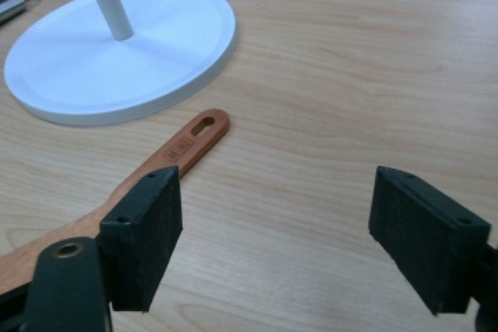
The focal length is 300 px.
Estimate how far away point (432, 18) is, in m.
0.27
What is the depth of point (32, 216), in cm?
18.2
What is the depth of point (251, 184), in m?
0.18
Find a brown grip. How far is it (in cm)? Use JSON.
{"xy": [7, 273], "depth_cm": 15.5}
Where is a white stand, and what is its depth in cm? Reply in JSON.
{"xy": [108, 61], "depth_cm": 25.4}
